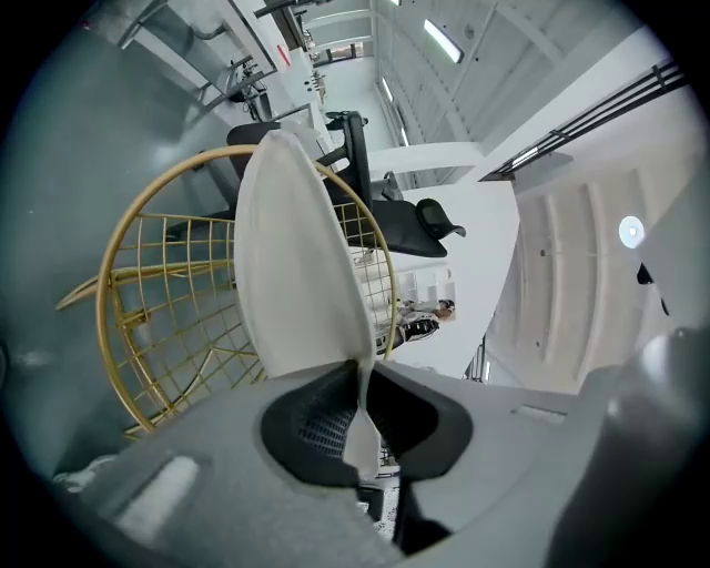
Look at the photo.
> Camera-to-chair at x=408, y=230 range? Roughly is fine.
0.7 m
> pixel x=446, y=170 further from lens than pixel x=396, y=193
yes
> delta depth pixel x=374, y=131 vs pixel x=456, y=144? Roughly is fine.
2.4 m
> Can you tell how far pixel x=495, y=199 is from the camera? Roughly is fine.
2.4 m
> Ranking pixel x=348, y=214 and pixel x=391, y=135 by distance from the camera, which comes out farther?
pixel x=391, y=135
